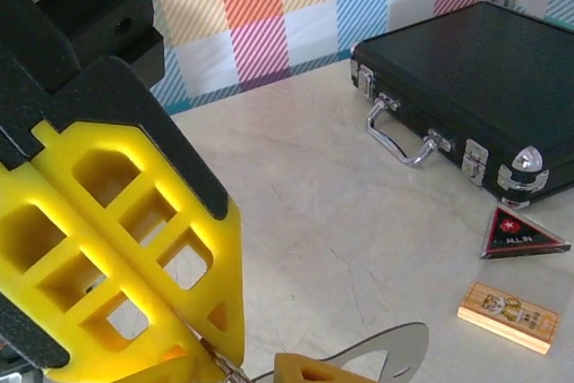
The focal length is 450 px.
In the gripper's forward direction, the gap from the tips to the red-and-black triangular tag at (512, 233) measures 26.4 cm.
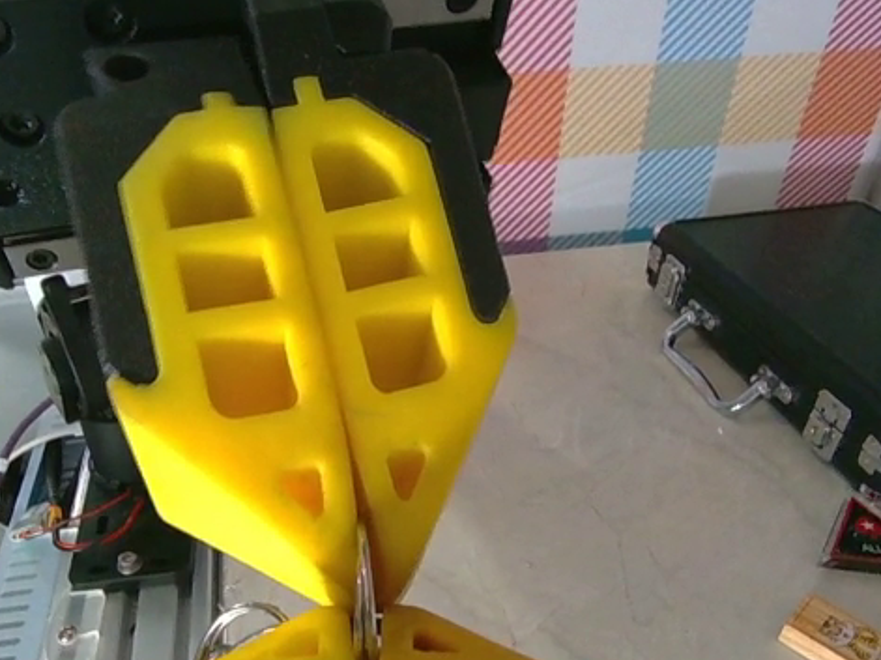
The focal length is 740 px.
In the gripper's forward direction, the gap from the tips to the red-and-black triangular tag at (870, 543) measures 26.4 cm.
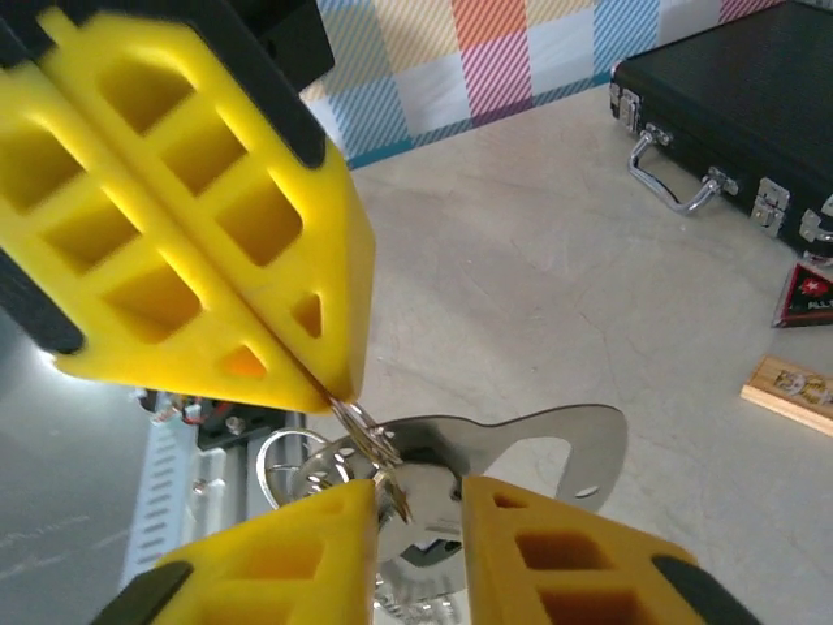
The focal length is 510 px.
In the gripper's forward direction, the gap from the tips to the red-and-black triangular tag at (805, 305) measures 24.4 cm.
